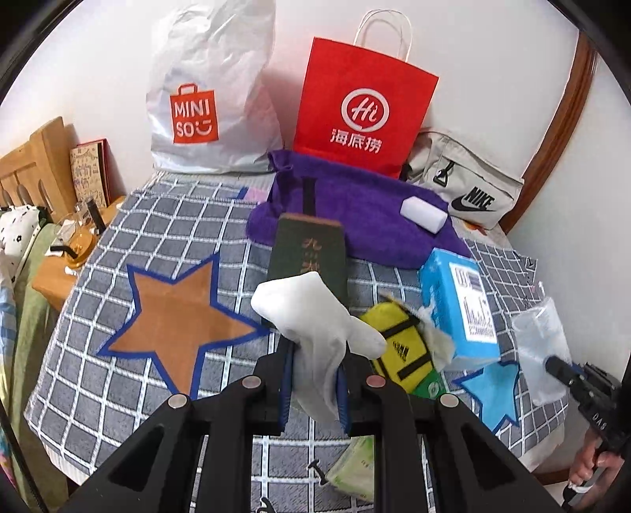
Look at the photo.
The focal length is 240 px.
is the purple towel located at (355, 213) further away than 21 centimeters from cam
yes
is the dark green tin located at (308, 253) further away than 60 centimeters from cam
no
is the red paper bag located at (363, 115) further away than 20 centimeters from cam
yes
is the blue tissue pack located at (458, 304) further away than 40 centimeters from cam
no
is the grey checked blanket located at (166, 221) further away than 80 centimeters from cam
no
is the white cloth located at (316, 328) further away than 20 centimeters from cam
no
